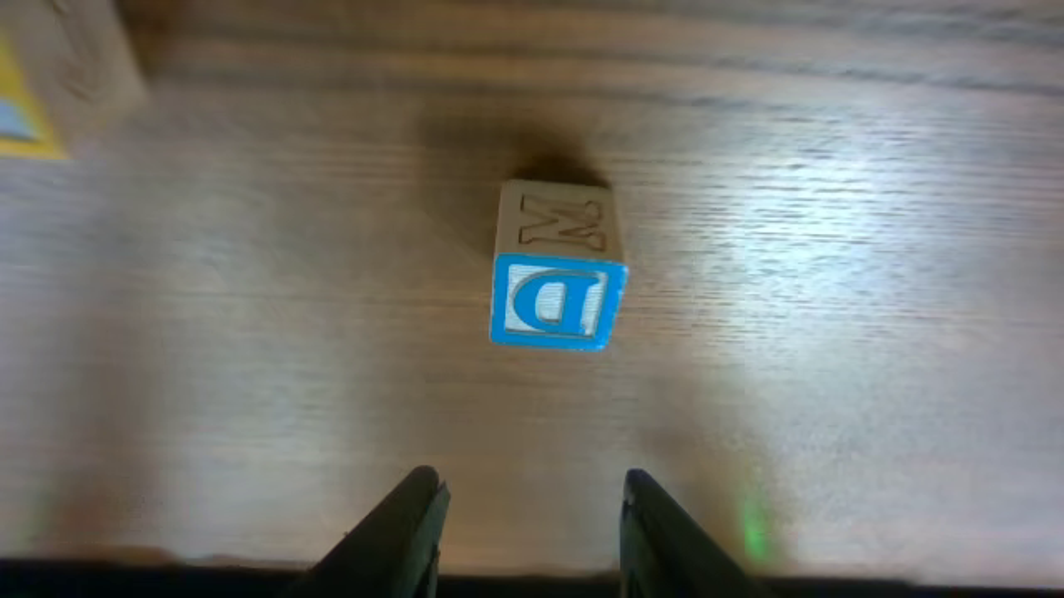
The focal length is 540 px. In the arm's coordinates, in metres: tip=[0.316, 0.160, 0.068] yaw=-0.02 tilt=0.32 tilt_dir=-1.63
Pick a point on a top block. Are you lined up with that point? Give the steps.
Top block: pixel (559, 254)
Where the gripper would land: (530, 311)
Error right in the image ~ 0.006 m
Error up in the image ~ 0.016 m
Image right, in the arm's axes = (cos(yaw), sin(yaw)) = (cos(-0.02), sin(-0.02)) = (1.000, -0.020)
Image up, in the arm's axes = (-sin(yaw), cos(yaw)) = (0.020, 1.000)
Move = error right * image right + error up * image up = 0.006 * (1.000, -0.020) + 0.016 * (0.020, 1.000) = (0.006, 0.016) m
Target = tip + move = (0.316, 0.160) + (0.006, 0.016) = (0.322, 0.176) m
Length of the move = sqrt(0.006**2 + 0.016**2) = 0.017 m
Lined up (within 0.02 m)? 0.017 < 0.02, so yes
